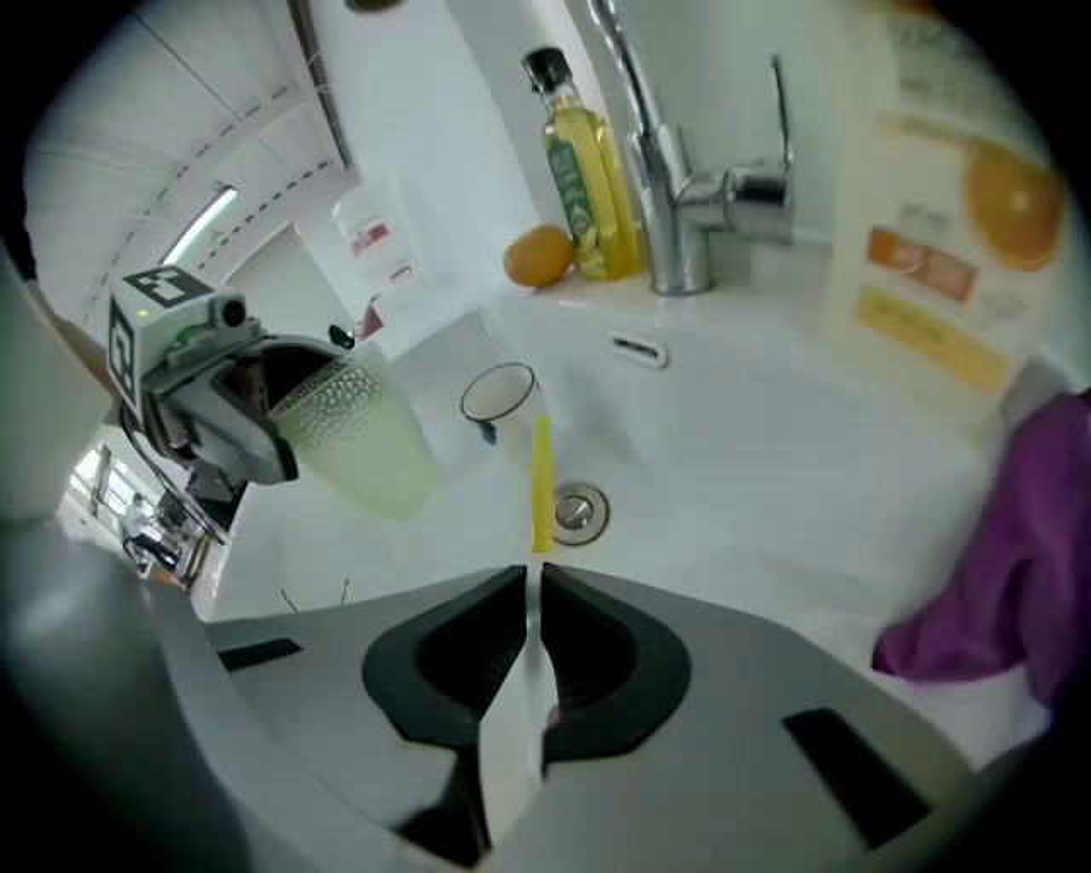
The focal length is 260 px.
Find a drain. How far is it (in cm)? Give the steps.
Pixel: (582, 505)
Edge pixels: (581, 483), (581, 544)
Size in pixels = 544 - 483 = 61 px
Actual size ≈ 5.7 cm
Depth = focal length * actual size / size in pixels = 260 * 5.7 / 61 = 24.3 cm
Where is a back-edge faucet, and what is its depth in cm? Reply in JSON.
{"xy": [675, 241], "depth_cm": 13.1}
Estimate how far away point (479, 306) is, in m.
0.365
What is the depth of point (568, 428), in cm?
29.8
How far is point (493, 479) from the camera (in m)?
0.280
